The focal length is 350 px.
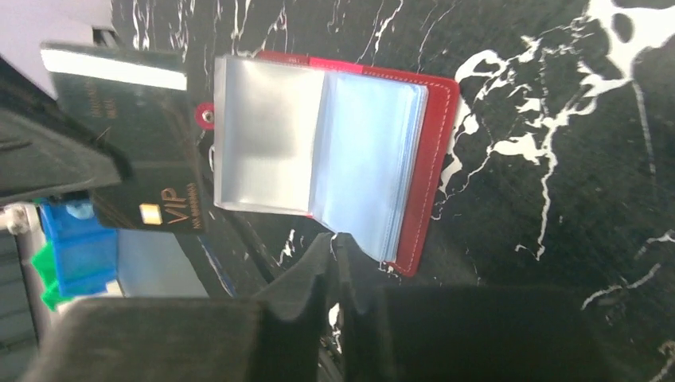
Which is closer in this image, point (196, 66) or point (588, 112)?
point (588, 112)

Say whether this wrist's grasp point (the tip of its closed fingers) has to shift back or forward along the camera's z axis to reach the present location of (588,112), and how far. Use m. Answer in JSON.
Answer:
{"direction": "back", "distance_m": 0.026}

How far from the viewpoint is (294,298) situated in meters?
0.077

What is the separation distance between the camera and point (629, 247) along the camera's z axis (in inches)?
4.77

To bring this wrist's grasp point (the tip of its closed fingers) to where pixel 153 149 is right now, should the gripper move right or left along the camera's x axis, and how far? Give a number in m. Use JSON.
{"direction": "left", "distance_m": 0.079}

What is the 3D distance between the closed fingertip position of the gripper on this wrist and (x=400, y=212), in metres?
0.046

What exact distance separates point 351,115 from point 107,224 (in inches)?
5.36

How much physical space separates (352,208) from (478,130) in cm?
8.3

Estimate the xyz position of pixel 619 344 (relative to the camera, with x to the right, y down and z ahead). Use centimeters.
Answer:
(10.6, 5.6, 12.8)

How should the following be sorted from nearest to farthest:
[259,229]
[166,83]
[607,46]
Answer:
[607,46]
[166,83]
[259,229]

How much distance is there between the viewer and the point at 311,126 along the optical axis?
0.214 m

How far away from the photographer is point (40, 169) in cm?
14.5

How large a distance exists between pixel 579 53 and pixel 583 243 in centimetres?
7.0

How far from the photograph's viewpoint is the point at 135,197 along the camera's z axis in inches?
6.30

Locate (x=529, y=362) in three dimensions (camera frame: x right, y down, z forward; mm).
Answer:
(17, 14, 29)

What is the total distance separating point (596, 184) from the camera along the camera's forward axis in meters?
0.125

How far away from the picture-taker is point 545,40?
0.422 ft

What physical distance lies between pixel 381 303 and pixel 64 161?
16.4 centimetres

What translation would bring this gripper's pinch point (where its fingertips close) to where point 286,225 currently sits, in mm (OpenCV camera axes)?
(-39, 6, 126)

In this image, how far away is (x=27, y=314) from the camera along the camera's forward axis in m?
1.925

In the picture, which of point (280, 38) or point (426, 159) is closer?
point (426, 159)

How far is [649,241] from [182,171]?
0.183 m

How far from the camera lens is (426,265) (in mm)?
185

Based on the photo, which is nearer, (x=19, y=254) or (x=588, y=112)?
(x=588, y=112)

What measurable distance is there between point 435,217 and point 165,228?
135mm

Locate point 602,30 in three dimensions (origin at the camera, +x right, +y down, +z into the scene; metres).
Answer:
(0.090, -0.056, 0.117)

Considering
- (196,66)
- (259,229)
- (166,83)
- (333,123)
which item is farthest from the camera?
(196,66)
